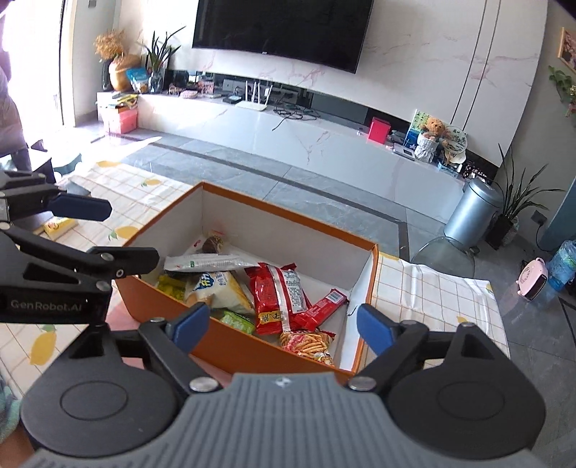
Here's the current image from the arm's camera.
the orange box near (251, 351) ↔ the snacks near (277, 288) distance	0.13 meters
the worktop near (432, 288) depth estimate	0.49 meters
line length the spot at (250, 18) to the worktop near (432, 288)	1.80 meters
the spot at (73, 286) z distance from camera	0.08 meters
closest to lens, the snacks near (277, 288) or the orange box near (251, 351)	the orange box
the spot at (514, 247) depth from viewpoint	1.57 meters
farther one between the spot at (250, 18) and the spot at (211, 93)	the spot at (211, 93)
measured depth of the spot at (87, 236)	0.42 meters
